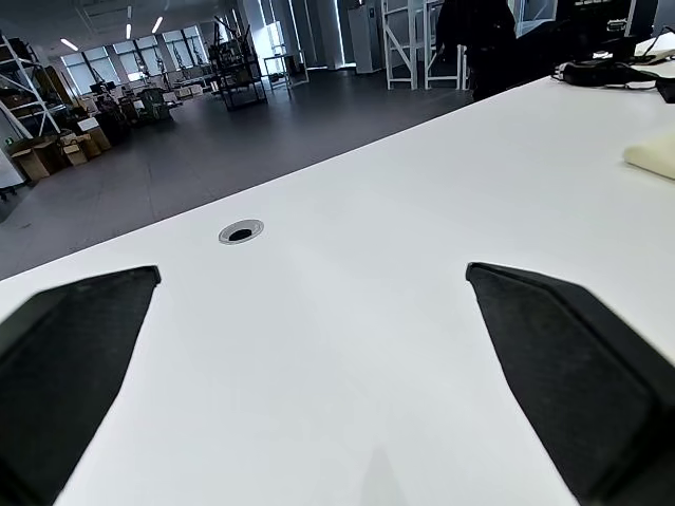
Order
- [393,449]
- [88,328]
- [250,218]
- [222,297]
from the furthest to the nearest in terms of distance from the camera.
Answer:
[250,218] > [222,297] > [393,449] > [88,328]

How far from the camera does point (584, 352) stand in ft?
0.184

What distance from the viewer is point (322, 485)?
0.163 meters

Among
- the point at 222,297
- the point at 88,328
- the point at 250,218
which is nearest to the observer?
the point at 88,328

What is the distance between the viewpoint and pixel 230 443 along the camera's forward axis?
0.630ft

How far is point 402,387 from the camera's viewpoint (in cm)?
20.2

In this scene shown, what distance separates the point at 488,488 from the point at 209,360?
0.678 feet

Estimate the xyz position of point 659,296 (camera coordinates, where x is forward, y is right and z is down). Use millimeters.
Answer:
(225, 229, 31)

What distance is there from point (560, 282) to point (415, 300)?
0.207m

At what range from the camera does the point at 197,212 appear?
54.1 centimetres

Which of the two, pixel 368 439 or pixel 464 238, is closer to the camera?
pixel 368 439

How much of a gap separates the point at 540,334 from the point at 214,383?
0.228m

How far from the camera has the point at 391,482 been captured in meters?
0.158

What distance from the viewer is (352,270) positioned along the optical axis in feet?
1.071

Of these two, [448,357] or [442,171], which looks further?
[442,171]

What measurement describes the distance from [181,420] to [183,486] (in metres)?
0.045

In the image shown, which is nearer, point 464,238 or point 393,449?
point 393,449

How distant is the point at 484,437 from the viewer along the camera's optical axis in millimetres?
168

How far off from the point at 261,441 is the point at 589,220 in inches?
14.16

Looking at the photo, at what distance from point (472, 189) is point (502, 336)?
1.293ft

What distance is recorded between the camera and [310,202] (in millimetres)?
495

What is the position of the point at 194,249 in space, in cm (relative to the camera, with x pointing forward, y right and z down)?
(42.8, -19.1, -0.4)

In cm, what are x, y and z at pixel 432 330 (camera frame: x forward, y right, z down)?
(23.8, 7.2, 5.8)
